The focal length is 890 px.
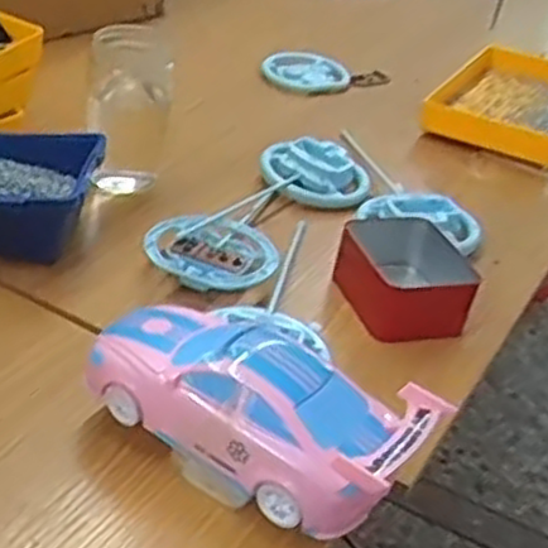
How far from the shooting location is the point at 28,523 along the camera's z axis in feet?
1.58

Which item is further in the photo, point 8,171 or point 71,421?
point 8,171

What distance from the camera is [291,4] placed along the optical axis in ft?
4.07

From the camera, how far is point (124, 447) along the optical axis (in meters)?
0.54

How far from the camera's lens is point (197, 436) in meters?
0.49

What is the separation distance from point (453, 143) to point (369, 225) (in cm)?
23.6

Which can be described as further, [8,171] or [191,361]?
[8,171]

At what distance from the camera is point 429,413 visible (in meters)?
0.49

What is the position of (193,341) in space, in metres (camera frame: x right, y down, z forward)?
(-0.048, 0.040, 0.521)

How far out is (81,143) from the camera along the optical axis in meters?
0.71

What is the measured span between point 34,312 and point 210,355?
0.666ft

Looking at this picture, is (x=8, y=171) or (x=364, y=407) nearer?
(x=364, y=407)

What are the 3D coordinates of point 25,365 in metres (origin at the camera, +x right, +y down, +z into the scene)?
(-0.172, 0.063, 0.596)

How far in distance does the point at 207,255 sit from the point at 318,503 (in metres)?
0.28

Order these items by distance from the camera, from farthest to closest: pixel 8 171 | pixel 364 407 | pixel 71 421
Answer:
pixel 8 171
pixel 71 421
pixel 364 407

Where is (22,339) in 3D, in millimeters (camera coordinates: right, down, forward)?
(-180, 46, 614)

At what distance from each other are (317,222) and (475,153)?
0.23 m

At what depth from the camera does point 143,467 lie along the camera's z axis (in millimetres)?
536

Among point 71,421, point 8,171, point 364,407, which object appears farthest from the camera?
point 8,171

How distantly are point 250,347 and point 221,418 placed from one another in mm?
43

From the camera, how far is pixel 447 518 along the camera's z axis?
4.993ft

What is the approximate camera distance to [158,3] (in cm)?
111.2

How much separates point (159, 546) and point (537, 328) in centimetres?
150.8
